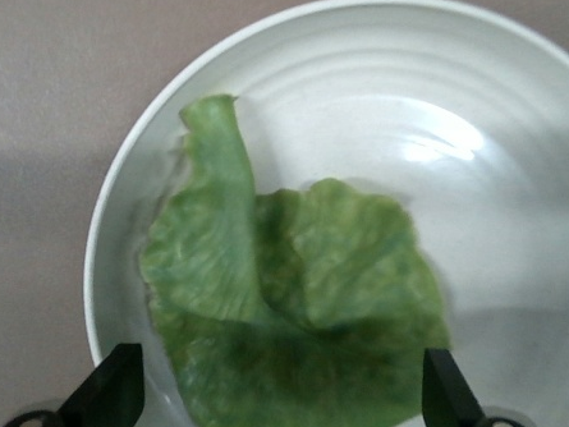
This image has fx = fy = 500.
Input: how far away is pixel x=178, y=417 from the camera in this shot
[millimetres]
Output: 181 mm.
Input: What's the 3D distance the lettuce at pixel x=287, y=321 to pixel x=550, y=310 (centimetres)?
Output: 9.6 cm.
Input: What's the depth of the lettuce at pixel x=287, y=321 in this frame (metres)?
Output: 0.173 m.
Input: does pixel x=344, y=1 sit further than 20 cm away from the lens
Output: No.
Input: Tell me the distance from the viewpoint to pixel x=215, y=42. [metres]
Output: 0.176 m.
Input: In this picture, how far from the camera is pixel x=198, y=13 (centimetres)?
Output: 17.6 cm.
